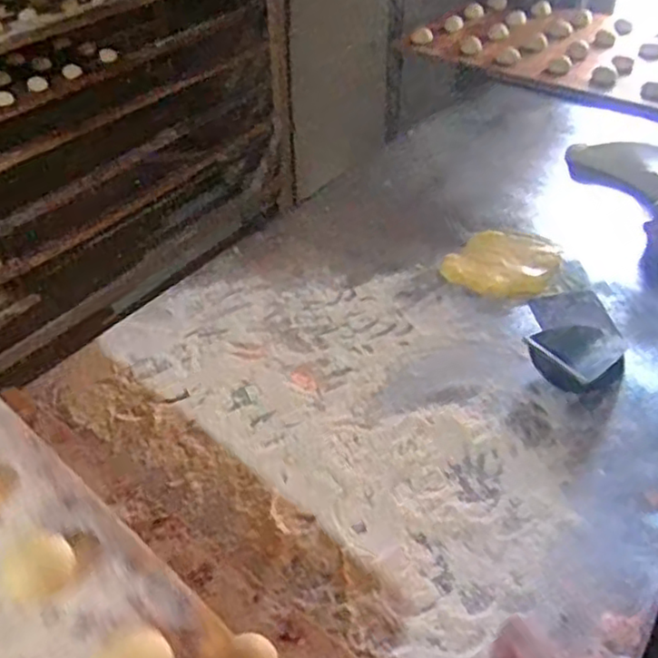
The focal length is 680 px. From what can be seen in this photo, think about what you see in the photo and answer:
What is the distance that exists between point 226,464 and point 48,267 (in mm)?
1346

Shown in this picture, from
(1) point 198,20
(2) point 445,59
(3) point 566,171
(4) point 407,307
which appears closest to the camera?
(4) point 407,307

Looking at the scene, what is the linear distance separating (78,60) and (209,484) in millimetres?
1387

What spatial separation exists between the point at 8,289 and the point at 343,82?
3.946ft

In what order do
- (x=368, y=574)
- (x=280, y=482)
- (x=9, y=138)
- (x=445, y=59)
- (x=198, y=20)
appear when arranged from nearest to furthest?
(x=368, y=574)
(x=280, y=482)
(x=445, y=59)
(x=9, y=138)
(x=198, y=20)

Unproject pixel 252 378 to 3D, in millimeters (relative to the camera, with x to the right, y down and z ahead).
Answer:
(-85, 55, 771)

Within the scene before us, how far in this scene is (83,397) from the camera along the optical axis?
75.3cm

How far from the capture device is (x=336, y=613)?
58.1cm

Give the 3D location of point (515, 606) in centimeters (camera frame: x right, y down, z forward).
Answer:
(15.4, 22.8, 57.5)

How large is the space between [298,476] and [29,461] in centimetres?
25.7

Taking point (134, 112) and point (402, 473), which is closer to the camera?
point (402, 473)

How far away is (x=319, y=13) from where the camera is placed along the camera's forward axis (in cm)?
208.8

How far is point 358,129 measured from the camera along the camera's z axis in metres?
2.258

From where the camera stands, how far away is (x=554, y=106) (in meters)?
1.297

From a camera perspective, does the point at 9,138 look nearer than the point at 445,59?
No

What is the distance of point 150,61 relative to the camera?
1806mm

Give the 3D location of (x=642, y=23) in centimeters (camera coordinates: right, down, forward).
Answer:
(66.4, -64.8, 140.7)

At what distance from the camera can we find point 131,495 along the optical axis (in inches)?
25.22

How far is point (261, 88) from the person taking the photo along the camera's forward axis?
85.08 inches

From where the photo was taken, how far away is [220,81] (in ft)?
6.626

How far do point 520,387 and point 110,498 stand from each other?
43.4cm

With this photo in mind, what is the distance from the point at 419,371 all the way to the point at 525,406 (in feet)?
0.394
